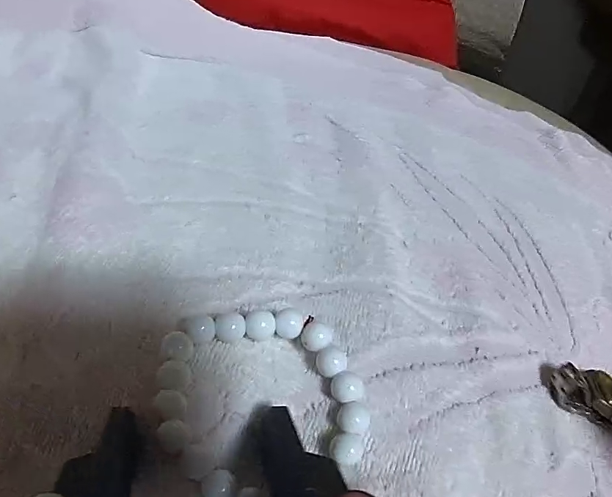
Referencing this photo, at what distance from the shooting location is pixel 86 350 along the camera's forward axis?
126 mm

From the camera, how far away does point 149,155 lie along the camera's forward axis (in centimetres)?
21.5

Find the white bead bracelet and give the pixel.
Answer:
(258, 410)

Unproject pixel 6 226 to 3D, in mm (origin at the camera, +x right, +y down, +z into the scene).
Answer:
(-124, -12, 160)

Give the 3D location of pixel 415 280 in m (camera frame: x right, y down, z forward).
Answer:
(0.046, 0.012, 0.183)

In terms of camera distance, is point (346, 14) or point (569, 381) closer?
point (569, 381)

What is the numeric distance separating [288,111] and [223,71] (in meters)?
0.078

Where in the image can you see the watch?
[599, 396]

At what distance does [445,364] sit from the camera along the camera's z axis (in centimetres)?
15.3

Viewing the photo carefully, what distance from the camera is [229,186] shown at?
20.6cm

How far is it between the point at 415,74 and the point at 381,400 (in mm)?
362

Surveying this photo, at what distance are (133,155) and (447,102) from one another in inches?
10.67

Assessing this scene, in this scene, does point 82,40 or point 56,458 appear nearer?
point 56,458

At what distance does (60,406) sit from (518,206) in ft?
0.865

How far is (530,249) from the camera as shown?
228 mm

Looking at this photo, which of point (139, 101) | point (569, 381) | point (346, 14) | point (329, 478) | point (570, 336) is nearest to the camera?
point (329, 478)

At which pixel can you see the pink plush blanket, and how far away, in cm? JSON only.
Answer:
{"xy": [196, 154], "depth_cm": 22.3}

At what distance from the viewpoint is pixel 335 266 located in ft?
0.584

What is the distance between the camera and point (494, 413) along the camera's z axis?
0.143 metres

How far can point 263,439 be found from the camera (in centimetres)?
10.8
